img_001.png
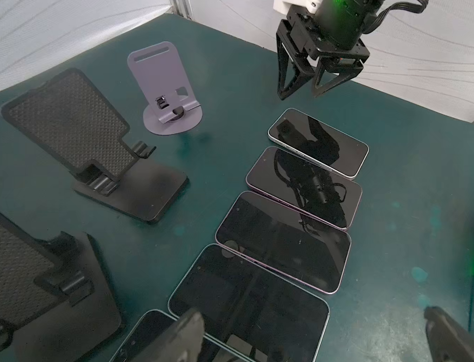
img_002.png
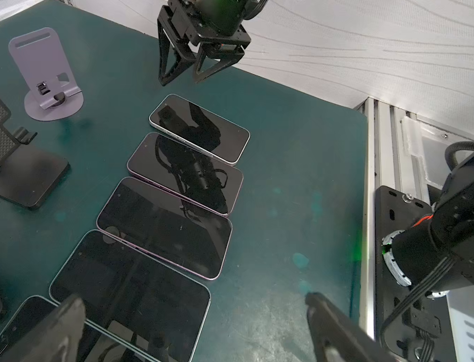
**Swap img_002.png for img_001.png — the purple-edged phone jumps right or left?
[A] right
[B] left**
A

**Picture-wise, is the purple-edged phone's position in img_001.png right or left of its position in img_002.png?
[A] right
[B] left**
A

